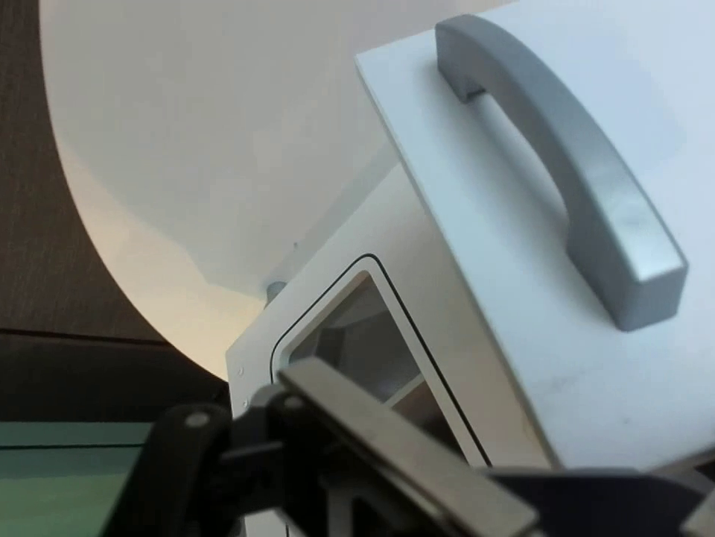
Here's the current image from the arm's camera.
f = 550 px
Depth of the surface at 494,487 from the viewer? roughly 79 mm
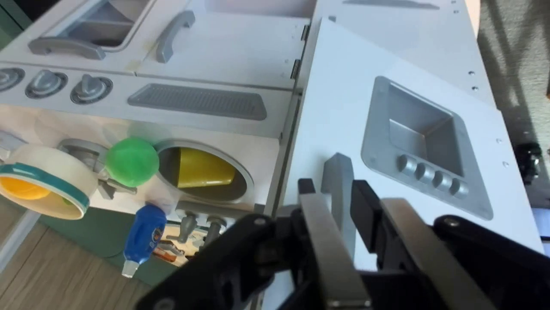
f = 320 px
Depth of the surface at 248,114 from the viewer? roughly 404 mm
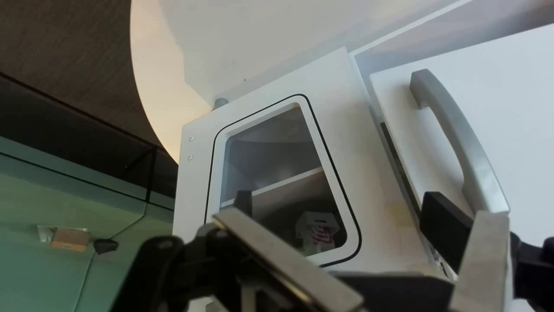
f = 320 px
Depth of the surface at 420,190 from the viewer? roughly 256 mm
